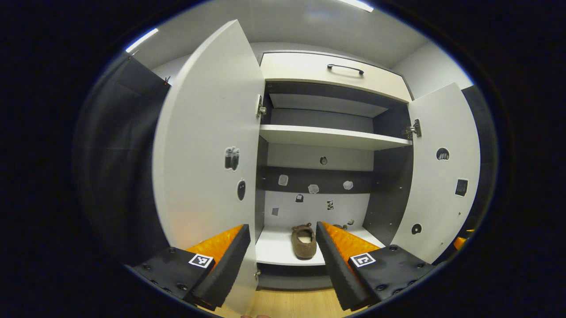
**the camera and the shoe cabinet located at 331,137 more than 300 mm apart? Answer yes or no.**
yes

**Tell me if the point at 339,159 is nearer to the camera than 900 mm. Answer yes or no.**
yes

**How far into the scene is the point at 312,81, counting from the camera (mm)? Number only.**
351

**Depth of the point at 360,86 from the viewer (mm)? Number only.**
331

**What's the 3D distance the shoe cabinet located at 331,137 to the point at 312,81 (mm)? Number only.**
203

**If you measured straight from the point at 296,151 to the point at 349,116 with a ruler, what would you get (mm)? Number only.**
325

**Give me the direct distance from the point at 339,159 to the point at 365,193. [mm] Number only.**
242

